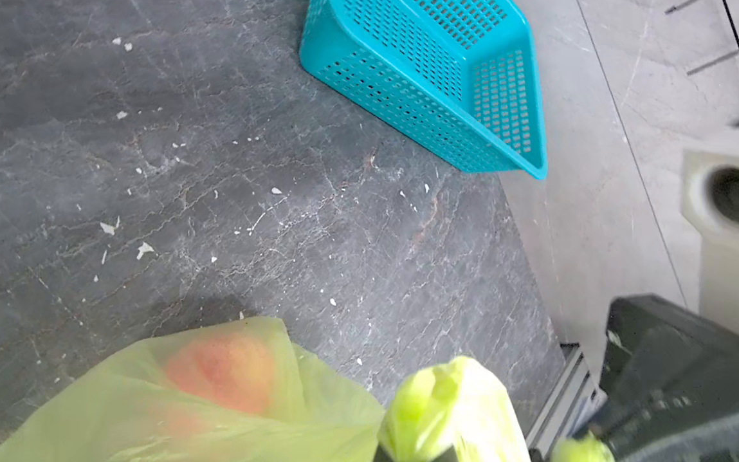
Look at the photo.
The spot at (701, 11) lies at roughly 47.5 cm from the camera.
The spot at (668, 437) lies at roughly 12.1 cm from the camera.
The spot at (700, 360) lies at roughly 13.4 cm from the camera.
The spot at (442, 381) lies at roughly 8.7 cm from the camera.
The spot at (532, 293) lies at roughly 64.8 cm from the camera.
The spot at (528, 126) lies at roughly 56.2 cm from the camera.
